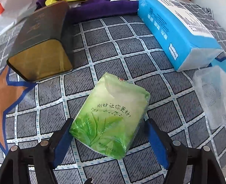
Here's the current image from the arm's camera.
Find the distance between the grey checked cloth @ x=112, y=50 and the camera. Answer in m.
0.160 meters

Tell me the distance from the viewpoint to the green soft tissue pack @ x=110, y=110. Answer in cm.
10.0 centimeters

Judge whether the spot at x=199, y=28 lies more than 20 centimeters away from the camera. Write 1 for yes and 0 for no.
0

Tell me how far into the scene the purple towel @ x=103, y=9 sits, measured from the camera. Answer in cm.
17.8 centimeters

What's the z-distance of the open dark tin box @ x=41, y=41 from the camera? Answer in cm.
8.9 centimeters

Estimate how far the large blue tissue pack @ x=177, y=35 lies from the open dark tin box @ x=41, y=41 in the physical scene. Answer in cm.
15.5 centimeters

